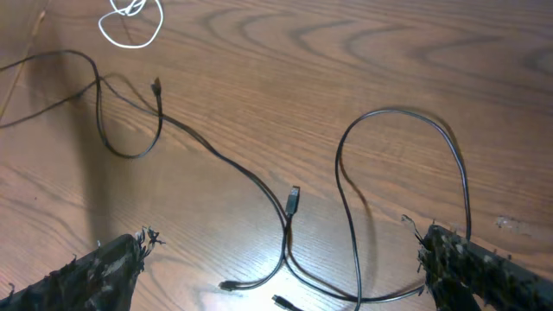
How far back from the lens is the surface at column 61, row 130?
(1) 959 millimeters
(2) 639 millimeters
(2)

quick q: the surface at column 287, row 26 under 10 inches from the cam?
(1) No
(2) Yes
(1)

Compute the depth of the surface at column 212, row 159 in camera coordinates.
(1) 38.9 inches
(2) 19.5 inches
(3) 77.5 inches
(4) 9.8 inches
(2)

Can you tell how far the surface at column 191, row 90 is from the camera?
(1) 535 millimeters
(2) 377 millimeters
(1)

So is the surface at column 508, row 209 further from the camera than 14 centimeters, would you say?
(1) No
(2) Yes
(2)

